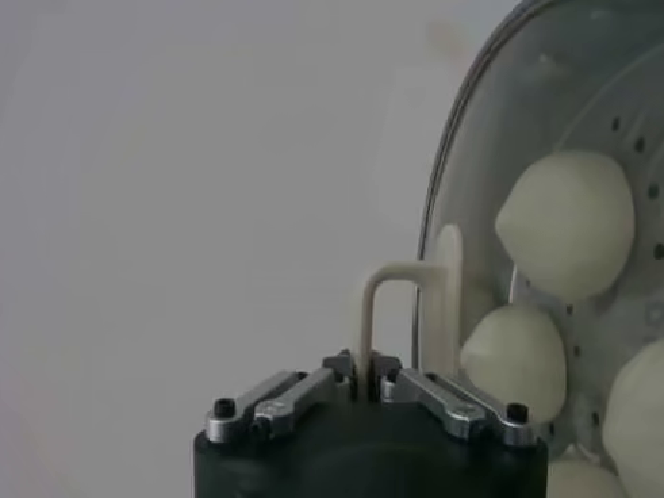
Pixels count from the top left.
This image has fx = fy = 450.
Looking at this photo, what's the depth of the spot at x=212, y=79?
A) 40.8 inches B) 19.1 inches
B
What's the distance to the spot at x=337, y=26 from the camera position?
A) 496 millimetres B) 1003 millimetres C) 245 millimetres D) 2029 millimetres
A
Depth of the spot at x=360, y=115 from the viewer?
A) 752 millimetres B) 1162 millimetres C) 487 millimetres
C
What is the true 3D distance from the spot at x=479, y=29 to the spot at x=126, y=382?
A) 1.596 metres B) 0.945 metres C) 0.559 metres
C
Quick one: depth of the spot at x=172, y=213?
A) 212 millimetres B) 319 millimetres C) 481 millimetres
C
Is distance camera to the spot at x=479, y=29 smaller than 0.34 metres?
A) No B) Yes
A
